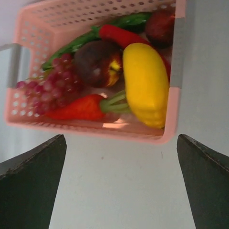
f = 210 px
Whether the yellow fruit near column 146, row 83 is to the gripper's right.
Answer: Yes.
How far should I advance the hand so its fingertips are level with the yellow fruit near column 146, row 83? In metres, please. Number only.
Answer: 0.118
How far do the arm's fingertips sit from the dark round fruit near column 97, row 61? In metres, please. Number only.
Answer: 0.181
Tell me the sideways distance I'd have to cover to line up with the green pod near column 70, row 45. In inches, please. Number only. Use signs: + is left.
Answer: 3.5
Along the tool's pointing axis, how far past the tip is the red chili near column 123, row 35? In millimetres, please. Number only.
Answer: 203
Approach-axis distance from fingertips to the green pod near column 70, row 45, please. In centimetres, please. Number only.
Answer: 24.2
